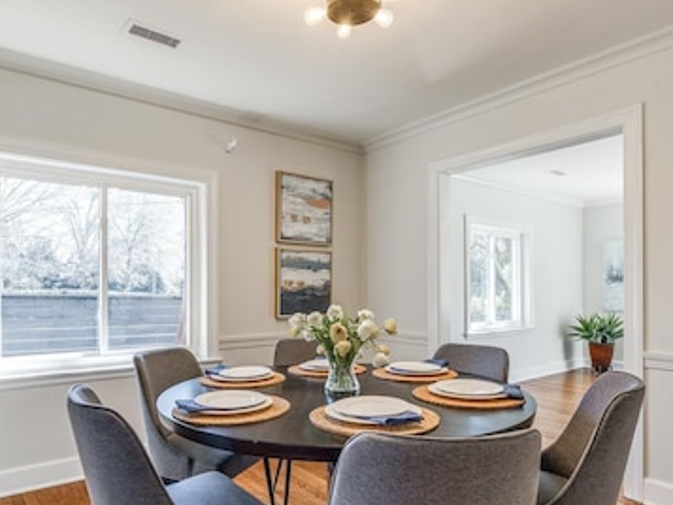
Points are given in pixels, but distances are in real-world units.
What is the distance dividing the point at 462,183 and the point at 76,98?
13.6 feet

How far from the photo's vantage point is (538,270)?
6.63 metres

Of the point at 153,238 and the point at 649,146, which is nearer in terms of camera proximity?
the point at 649,146

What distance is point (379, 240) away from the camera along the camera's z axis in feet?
13.9

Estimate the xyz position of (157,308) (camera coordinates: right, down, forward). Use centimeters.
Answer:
(-125, 39, 328)

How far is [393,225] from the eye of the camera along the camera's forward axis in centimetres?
415

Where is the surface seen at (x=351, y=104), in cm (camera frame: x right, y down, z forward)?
(9, -102, 352)

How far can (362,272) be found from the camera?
4.38m

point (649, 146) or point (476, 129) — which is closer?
point (649, 146)

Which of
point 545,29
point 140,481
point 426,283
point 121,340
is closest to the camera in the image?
point 140,481

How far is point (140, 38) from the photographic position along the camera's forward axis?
8.41ft

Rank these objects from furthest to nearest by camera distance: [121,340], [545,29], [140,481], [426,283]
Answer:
[426,283], [121,340], [545,29], [140,481]

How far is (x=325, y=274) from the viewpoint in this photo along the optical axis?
4.09 metres

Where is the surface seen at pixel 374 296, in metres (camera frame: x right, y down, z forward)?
(0.32, 0.41, 4.26)

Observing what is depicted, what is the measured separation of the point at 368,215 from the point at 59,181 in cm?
245

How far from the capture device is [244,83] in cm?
313

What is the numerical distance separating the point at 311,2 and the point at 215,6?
44cm

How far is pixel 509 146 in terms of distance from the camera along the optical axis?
3.31 metres

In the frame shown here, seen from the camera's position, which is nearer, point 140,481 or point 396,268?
point 140,481

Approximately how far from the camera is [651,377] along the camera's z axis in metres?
2.64

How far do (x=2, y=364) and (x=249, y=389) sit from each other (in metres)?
1.78

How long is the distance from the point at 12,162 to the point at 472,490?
3.00 meters

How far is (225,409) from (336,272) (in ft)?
9.20
